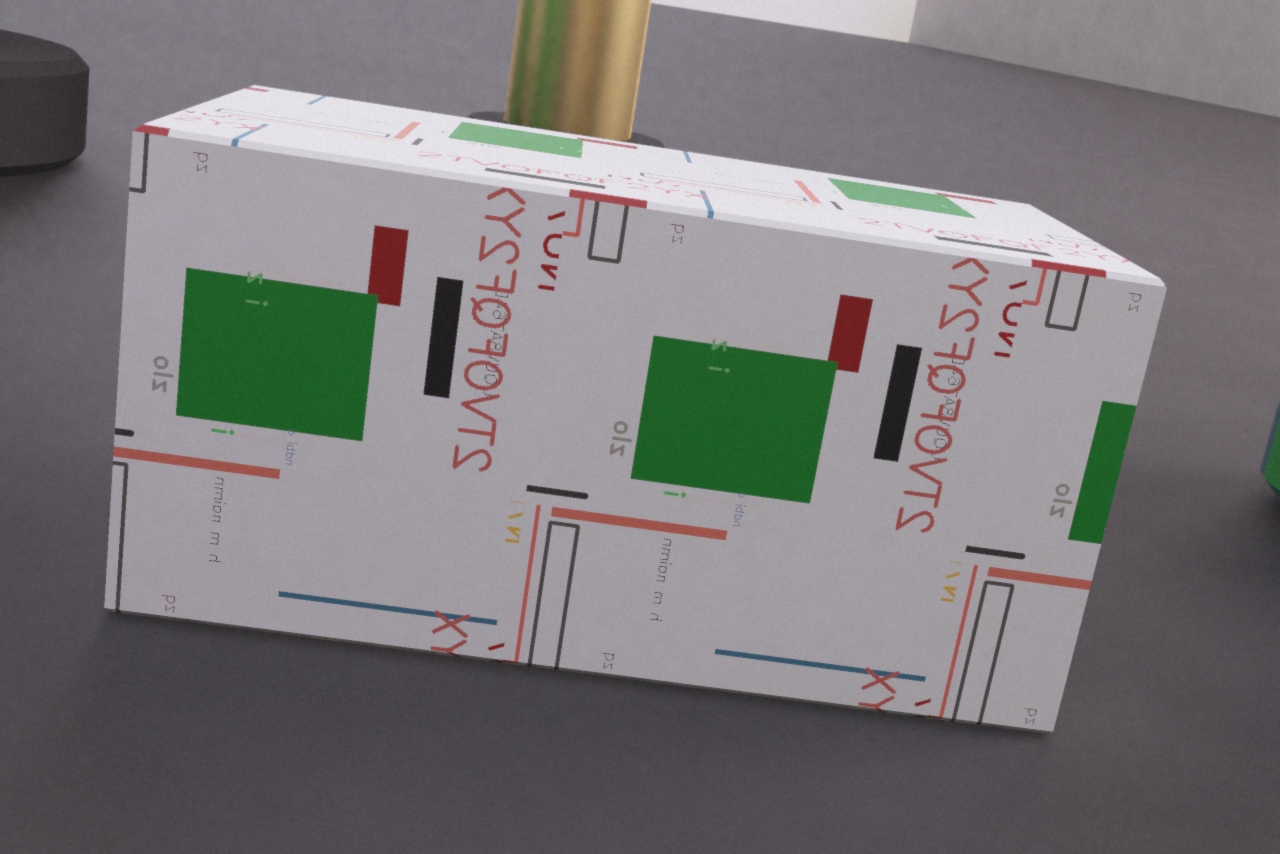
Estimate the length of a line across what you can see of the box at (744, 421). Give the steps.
Physical size ≈ 12.7 cm
Edges: (120, 340), (1119, 470)
Apparent size = √((1119 - 120)² + (470 - 340)²) = 1007 px
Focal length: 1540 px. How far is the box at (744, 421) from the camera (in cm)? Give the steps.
Distance from the camera = focal length × physical size / apparent size = 1540 × 12.7 / 1007 = 19.4 cm
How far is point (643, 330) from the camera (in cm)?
19.1
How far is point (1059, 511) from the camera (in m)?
0.199
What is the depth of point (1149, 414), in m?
0.404
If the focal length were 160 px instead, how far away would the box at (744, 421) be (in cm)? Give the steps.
Distance from the camera = focal length × physical size / apparent size = 160 × 12.7 / 1007 = 2.0 cm
